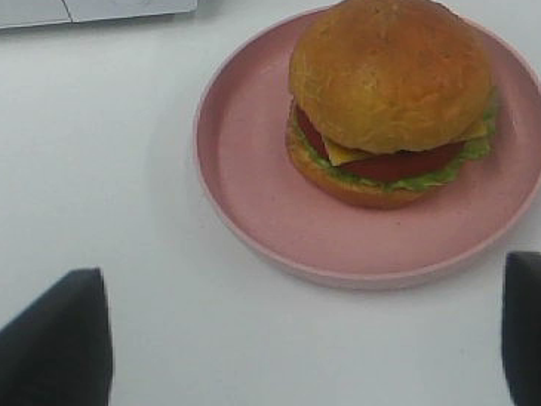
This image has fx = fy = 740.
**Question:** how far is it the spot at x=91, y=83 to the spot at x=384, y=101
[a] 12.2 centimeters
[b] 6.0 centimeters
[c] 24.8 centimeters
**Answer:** [c]

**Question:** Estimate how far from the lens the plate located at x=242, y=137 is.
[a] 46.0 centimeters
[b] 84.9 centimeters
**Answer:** [a]

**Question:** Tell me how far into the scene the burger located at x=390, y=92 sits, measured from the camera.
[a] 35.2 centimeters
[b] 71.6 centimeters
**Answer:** [a]

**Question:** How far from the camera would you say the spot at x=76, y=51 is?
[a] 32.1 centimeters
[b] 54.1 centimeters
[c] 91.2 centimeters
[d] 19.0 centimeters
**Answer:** [b]

